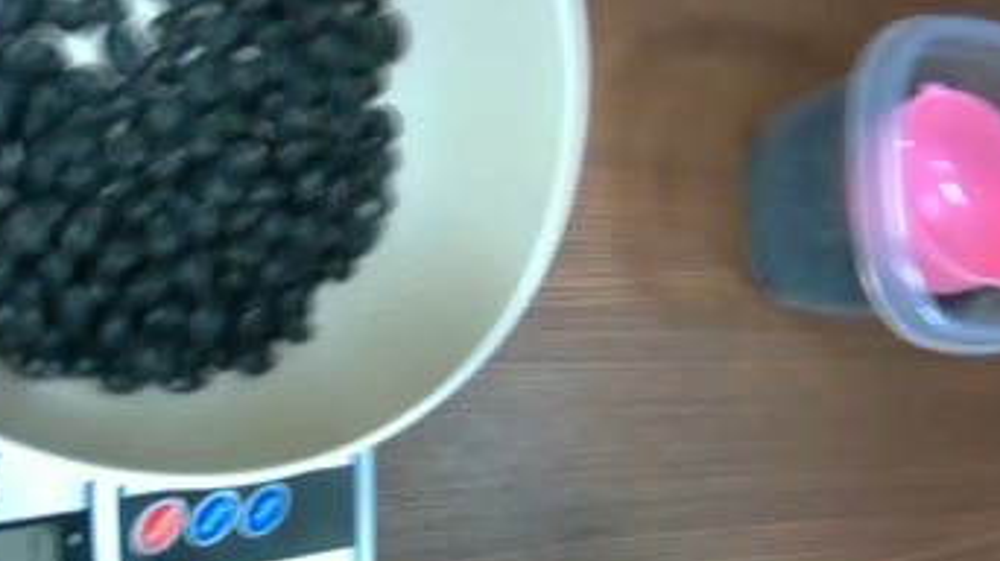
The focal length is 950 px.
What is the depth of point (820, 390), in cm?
40.2
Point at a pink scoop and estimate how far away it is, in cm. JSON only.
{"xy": [972, 165], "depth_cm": 34.1}
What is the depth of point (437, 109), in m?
0.23
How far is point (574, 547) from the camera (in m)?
0.33
